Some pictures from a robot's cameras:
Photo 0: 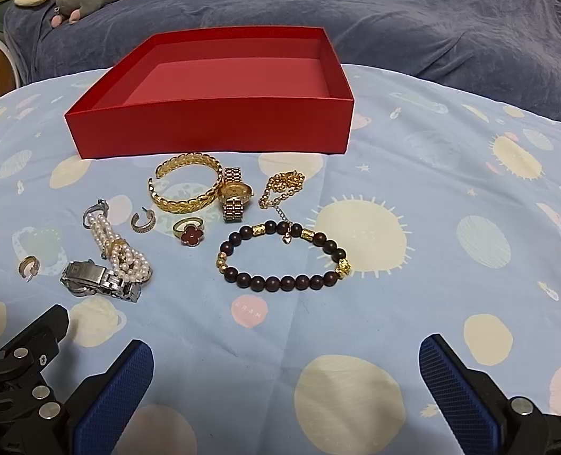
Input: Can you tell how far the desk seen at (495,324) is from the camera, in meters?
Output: 0.159
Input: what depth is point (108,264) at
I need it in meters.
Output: 0.185
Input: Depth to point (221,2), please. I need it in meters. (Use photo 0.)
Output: 0.785
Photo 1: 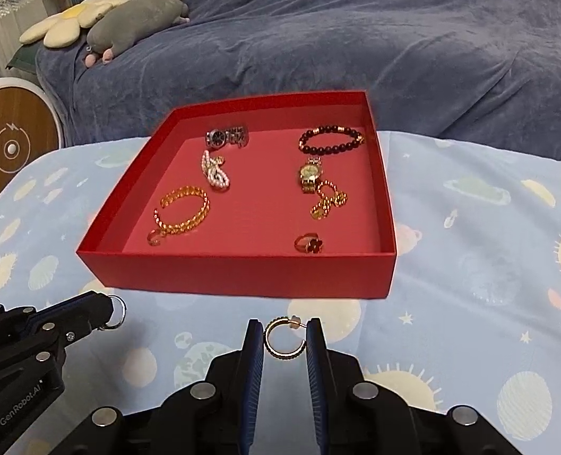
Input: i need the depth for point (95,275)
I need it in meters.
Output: 0.248
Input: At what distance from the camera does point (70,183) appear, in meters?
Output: 0.404
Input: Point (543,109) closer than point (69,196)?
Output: No
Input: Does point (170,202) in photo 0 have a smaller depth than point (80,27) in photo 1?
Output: Yes
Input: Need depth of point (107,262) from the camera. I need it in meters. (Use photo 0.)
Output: 0.186
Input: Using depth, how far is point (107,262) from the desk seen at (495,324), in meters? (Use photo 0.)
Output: 0.244
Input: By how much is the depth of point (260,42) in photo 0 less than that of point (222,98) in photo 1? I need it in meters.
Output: 0.449
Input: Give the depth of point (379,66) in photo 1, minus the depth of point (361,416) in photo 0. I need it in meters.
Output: 0.555
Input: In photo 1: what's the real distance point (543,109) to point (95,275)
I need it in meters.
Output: 0.937
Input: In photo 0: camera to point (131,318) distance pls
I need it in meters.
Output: 0.162
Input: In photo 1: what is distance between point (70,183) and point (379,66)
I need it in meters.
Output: 0.683
